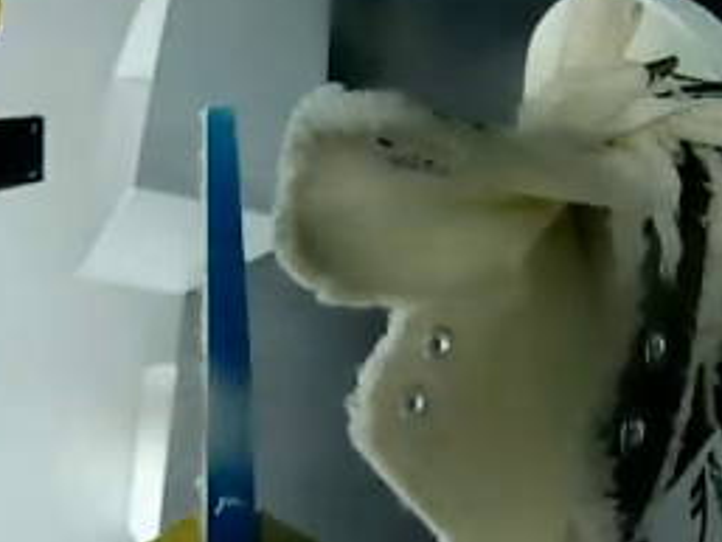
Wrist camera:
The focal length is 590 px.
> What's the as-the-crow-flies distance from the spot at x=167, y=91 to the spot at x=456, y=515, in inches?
About 13.7 in, straight-line.
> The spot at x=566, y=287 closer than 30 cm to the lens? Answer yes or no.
Yes.
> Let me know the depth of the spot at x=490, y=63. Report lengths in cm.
Approximately 29.8 cm.
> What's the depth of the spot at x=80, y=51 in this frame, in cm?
Looks like 154.3 cm.
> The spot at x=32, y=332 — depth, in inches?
Roughly 54.4 in.
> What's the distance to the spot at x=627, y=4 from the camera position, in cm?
Around 14.2 cm.
